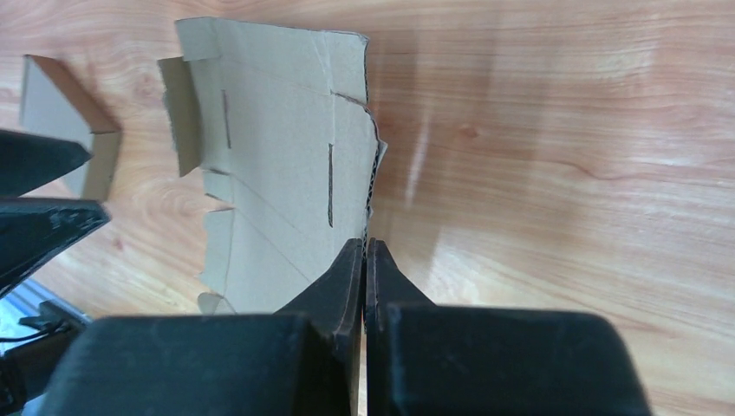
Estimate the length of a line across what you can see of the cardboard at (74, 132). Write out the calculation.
Actual size ≈ 14.3 cm
Edge pixels: (24, 65), (111, 181)
Apparent size = √((111 - 24)² + (181 - 65)²) = 145 px
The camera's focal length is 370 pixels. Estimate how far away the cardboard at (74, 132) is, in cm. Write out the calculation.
Distance from the camera = focal length · actual size / apparent size = 370 · 14.3 / 145 = 36.5 cm
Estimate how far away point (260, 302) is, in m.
0.28
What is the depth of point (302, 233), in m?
0.24
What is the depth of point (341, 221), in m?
0.20
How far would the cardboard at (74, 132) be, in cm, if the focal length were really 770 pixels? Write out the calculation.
Distance from the camera = focal length · actual size / apparent size = 770 · 14.3 / 145 = 75.9 cm
